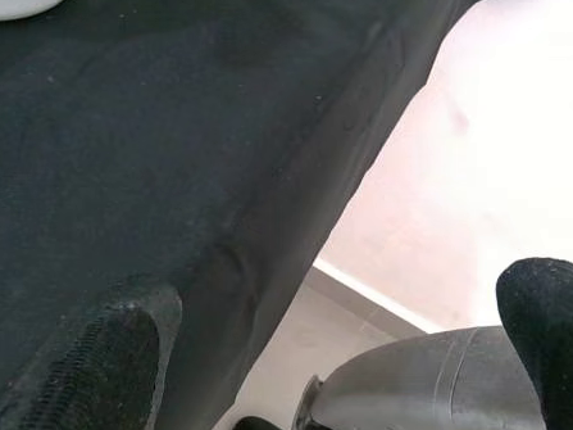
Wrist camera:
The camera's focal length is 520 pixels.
What depth would a depth sensor at the camera report for the point at (x=440, y=340)?
Answer:
roughly 0.390 m
Quick check: how far is the point at (x=144, y=89) from the point at (x=395, y=230)?
Answer:
roughly 0.732 m
Find the depth of the point at (x=103, y=140).
Answer:
roughly 0.172 m
Does the camera see the point at (x=144, y=89) at a greater distance than the point at (x=395, y=230)? (yes/no)
Answer:
no
What is the true 3D distance from the point at (x=103, y=140) to the point at (x=246, y=271)?
Answer:
roughly 0.062 m
Measure how far the point at (x=54, y=374) and the point at (x=440, y=340) are from each other.
Answer:
roughly 0.360 m
Depth to the point at (x=54, y=374), please.
Answer:
roughly 0.069 m
Tell me if the point at (x=335, y=112) is farther away than the point at (x=246, y=271). (yes/no)
Answer:
yes
